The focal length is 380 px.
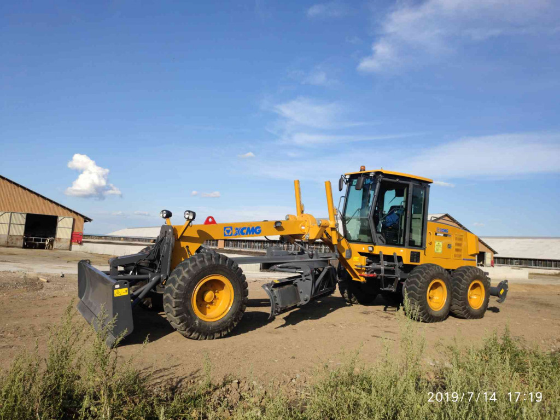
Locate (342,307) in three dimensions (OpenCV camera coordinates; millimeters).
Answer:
(1584, 2470, 9578)

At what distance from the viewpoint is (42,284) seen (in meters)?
10.4

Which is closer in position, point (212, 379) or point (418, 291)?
point (212, 379)

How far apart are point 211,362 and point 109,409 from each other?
1925 mm

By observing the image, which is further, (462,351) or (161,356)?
(462,351)

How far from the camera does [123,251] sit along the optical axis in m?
30.3

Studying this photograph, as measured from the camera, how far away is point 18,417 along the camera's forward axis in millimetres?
2812

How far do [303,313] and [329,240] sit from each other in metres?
1.77

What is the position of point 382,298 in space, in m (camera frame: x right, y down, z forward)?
(3.14, 2.71, 11.61)

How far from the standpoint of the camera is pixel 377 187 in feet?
28.0

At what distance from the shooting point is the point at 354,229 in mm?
8805

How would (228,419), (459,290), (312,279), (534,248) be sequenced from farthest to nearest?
(534,248) → (459,290) → (312,279) → (228,419)

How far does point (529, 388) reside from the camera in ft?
13.3

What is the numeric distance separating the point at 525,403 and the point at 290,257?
4.70 metres

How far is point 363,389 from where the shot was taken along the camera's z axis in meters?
3.88

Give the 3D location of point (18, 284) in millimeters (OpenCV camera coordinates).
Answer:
(-6913, 1962, 10023)

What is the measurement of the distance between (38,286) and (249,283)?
6.54 metres

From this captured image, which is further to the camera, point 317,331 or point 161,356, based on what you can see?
point 317,331

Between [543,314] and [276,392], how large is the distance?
985cm

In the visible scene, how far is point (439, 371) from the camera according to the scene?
5.01 meters

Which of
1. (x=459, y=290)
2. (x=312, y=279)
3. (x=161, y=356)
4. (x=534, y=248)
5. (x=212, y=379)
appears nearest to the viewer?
(x=212, y=379)

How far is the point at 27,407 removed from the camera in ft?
9.59

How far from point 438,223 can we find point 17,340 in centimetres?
897
